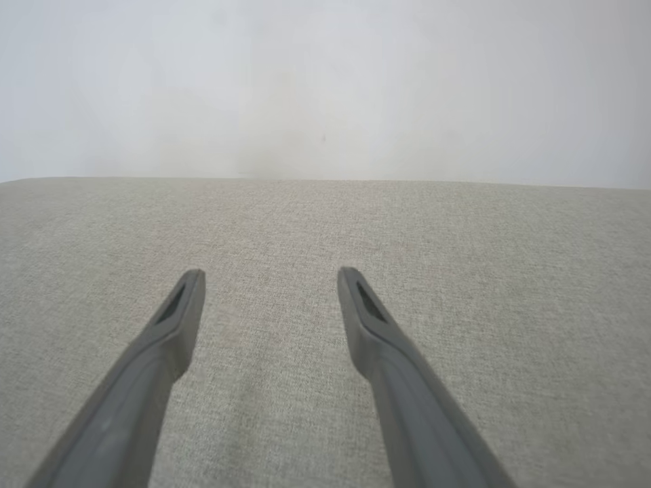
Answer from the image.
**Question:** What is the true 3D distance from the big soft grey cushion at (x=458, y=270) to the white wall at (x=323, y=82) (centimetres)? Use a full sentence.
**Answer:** The distance separating the big soft grey cushion at (x=458, y=270) and the white wall at (x=323, y=82) is roughly 38.2 centimeters.

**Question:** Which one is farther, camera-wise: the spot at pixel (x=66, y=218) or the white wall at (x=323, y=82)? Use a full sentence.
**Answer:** Measured from the camera, the farther of the spot at pixel (x=66, y=218) and the white wall at (x=323, y=82) is the white wall at (x=323, y=82).

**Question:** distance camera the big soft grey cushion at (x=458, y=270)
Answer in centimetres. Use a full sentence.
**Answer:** The big soft grey cushion at (x=458, y=270) appears at a camera distance of 21.6 centimeters.

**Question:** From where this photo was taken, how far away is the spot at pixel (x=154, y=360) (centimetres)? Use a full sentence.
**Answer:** The picture puts the spot at pixel (x=154, y=360) at a depth of 7.0 centimeters.

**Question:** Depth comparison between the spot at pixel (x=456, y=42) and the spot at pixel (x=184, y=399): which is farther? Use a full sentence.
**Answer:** Measured from the camera, the farther of the spot at pixel (x=456, y=42) and the spot at pixel (x=184, y=399) is the spot at pixel (x=456, y=42).

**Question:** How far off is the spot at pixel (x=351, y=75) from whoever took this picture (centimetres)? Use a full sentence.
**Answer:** The spot at pixel (x=351, y=75) has a depth from the camera of 48.5 centimeters.

